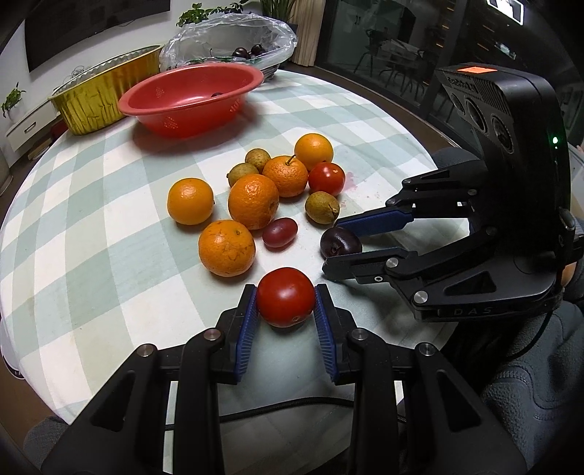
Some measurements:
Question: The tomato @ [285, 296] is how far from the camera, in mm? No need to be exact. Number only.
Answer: 104

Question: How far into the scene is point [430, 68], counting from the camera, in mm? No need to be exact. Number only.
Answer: 1407

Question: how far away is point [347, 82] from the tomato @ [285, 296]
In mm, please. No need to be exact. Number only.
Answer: 2453

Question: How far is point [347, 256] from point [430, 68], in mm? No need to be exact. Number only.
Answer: 2504

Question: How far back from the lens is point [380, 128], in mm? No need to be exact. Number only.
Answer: 307

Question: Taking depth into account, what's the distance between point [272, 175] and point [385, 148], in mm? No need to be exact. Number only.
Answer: 187

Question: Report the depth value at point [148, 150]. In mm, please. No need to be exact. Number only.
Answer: 216

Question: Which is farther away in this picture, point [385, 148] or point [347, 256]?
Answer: point [385, 148]

